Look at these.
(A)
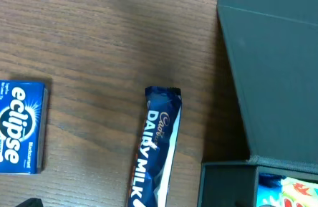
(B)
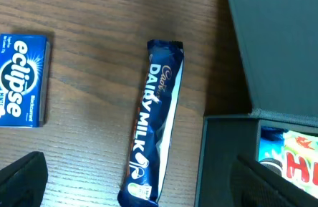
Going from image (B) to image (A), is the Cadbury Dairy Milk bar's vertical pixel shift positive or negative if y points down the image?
Positive.
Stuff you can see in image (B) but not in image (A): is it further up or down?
Down.
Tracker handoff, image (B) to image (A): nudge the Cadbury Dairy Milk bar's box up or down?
Down.
